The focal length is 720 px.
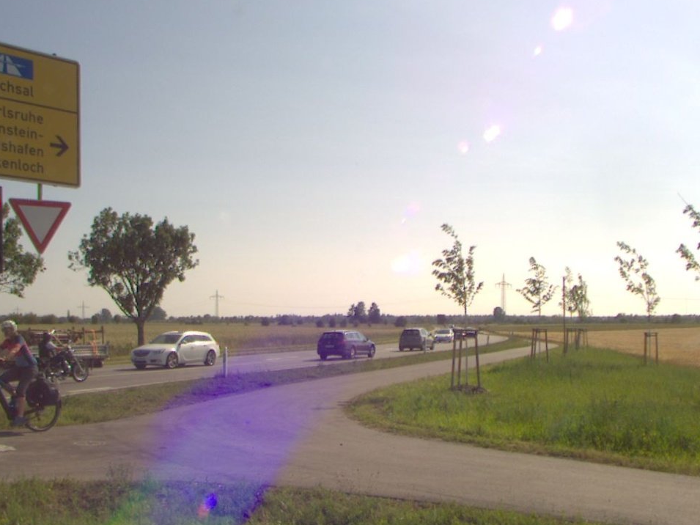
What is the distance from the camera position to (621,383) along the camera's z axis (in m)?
26.8

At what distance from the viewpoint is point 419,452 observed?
35.2 ft

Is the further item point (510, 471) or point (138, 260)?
point (138, 260)

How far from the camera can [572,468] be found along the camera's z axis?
985 cm

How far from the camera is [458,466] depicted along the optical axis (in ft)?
31.7

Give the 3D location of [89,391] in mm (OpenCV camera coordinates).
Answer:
(-6711, 3169, 17907)

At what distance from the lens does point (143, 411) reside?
48.1 ft

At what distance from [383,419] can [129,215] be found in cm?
3896

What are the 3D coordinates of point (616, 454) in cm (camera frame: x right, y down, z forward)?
(405, 283, 1106)

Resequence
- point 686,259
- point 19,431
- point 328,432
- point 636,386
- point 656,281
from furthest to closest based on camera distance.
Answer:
1. point 656,281
2. point 636,386
3. point 686,259
4. point 328,432
5. point 19,431

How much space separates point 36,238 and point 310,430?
5619mm

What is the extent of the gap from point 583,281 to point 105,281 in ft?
119

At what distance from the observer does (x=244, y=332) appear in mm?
72239

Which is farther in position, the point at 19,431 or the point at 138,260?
the point at 138,260

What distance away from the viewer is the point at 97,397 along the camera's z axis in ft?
51.9

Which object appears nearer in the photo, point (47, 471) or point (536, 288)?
point (47, 471)

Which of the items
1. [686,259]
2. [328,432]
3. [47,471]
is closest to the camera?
[47,471]

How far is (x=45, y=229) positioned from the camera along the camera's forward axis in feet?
32.7

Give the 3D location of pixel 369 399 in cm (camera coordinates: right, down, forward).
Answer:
(48, 343, 1863)

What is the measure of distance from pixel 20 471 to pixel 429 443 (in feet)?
21.4

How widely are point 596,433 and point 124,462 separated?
7.45 m

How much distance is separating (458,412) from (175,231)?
36.2 metres

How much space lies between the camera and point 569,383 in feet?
83.2
